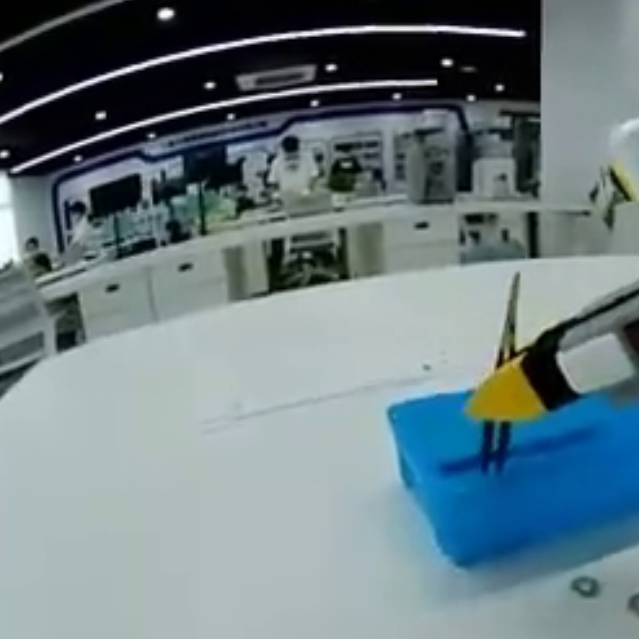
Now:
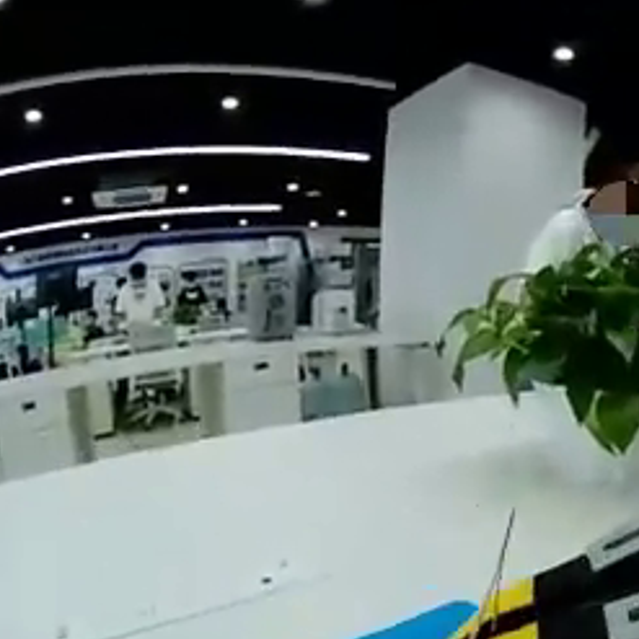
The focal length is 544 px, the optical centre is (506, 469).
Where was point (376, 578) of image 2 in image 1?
hidden
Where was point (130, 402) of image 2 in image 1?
[285, 265]
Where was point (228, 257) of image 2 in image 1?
[384, 130]
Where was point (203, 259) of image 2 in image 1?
[357, 132]
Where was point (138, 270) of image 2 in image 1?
[290, 143]
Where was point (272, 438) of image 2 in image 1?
[428, 275]
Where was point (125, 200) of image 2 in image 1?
[271, 81]
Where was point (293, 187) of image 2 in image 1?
[448, 63]
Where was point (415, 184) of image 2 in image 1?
[571, 61]
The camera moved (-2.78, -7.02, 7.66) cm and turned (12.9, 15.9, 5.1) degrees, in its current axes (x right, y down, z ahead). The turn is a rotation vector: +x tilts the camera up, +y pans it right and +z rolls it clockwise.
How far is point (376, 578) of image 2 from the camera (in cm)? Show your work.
Match in image 1: hidden, so can't triangulate
Depth by eye ≈ 47.2 cm
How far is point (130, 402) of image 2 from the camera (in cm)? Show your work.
Match in image 1: (285, 265)
Lens distortion: too large to triangulate
Depth by eye ≈ 382.4 cm
